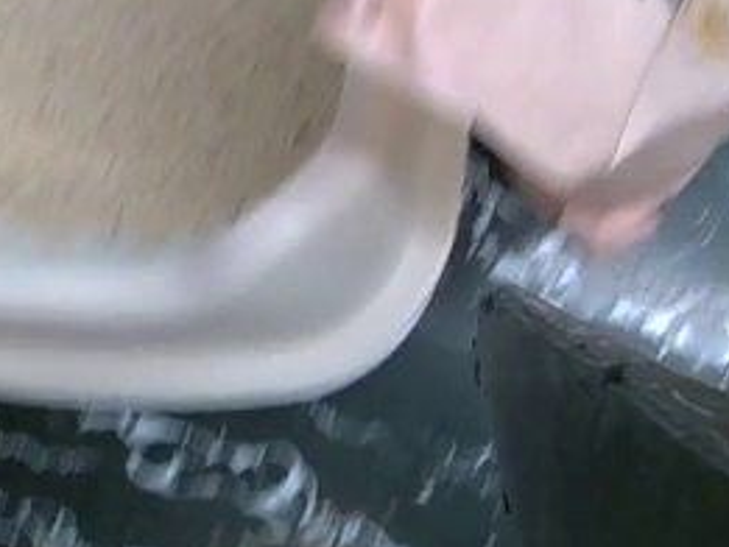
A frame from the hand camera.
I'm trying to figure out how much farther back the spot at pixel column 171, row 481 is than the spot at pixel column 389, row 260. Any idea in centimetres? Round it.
10 centimeters

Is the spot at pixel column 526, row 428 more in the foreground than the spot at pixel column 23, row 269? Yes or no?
yes

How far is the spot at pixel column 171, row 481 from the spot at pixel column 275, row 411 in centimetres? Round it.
5 centimeters

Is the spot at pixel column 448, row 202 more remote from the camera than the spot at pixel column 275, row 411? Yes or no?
no

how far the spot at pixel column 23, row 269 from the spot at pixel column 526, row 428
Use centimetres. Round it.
21 centimeters

